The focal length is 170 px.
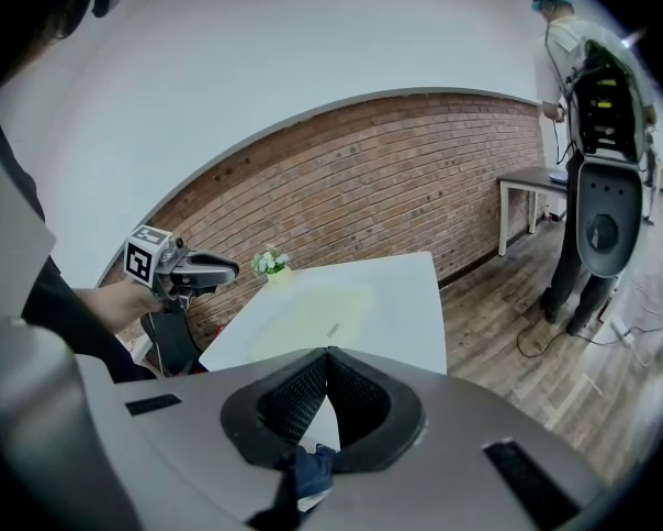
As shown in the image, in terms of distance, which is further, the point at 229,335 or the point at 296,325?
the point at 229,335

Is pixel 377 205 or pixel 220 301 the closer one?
pixel 377 205

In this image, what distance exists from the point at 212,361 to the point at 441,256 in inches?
60.82

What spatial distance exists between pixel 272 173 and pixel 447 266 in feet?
4.712

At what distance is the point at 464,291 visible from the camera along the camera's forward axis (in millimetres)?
1175

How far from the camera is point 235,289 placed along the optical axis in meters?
1.025

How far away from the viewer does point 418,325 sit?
0.350m

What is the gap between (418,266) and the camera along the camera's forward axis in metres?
0.522

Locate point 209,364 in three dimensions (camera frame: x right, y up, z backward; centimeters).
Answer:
(-45.7, -37.1, -48.2)

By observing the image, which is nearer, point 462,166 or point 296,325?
point 296,325

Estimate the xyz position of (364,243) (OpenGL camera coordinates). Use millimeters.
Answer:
(211, 139, -1037)

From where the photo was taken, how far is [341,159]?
0.819 meters

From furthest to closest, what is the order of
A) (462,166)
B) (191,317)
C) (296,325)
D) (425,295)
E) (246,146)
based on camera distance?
(191,317)
(462,166)
(246,146)
(296,325)
(425,295)

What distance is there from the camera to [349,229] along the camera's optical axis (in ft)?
3.228

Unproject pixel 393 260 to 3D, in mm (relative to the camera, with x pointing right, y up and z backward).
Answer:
(236, 21, -614)

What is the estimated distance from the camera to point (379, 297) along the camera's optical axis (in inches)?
19.03

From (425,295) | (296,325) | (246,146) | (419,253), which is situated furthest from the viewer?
(246,146)

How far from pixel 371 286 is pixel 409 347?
24.9 cm

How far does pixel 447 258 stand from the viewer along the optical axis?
3.946 ft

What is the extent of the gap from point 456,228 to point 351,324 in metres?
1.200

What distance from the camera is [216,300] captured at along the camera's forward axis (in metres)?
1.035

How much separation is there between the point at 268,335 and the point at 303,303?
168 millimetres

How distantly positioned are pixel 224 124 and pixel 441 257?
5.257 ft
